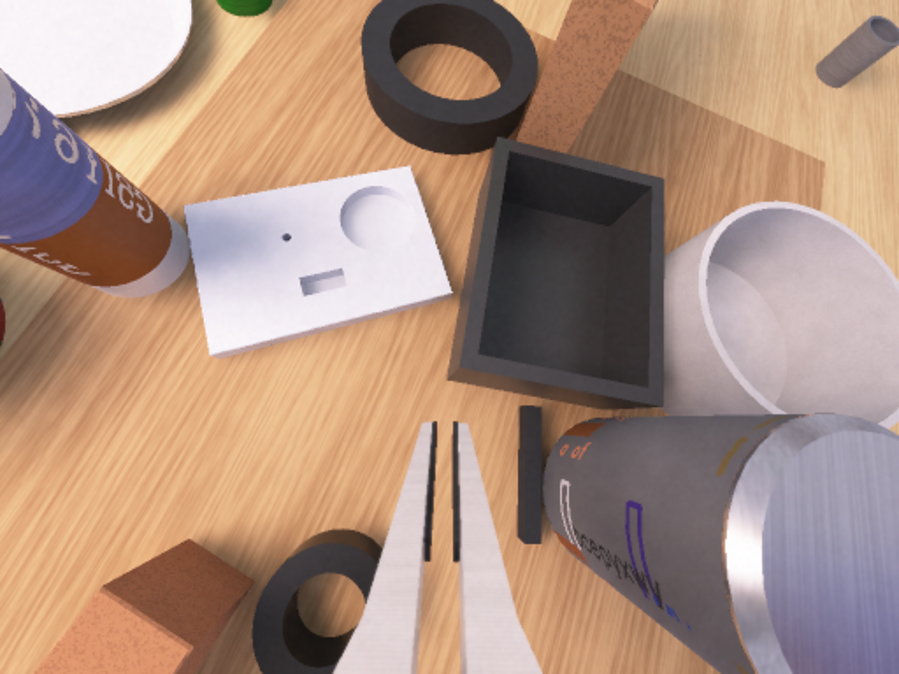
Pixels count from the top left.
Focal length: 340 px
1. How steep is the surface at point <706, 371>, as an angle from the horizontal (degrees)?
90
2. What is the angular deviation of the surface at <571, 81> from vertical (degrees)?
0
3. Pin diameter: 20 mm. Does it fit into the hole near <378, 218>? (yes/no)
Yes.
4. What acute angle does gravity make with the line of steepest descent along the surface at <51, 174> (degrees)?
0
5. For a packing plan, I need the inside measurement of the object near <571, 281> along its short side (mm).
77
